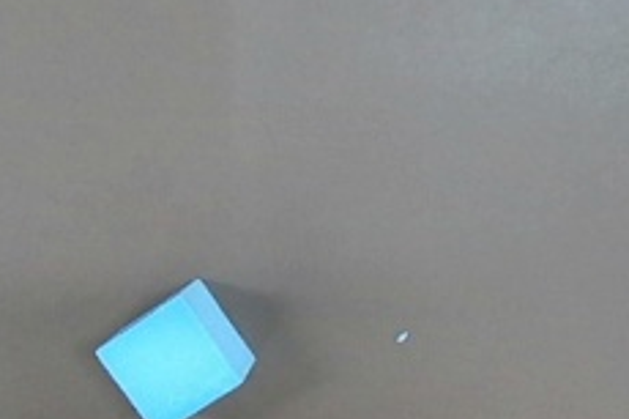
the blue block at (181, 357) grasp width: 7.0 cm.
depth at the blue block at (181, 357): 58.7 cm.
